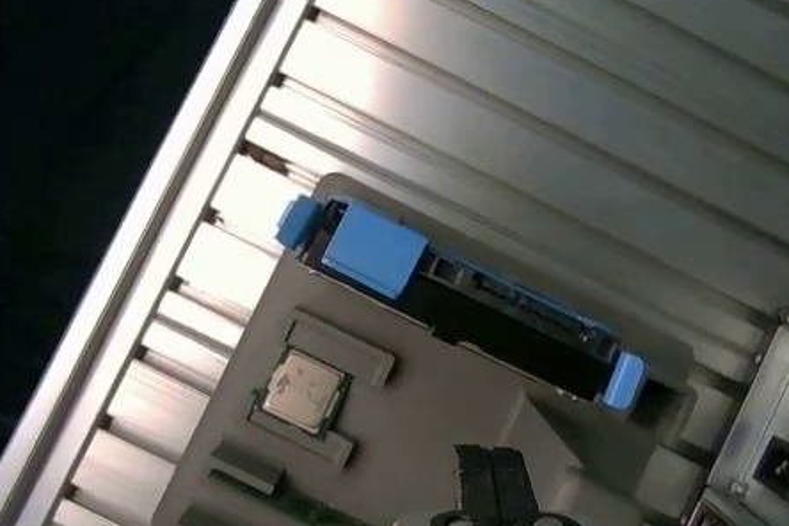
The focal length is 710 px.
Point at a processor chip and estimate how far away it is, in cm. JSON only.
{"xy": [304, 388], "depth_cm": 34.8}
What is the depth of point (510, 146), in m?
0.374
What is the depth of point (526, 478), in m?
0.134
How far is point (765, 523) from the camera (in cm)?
32.2
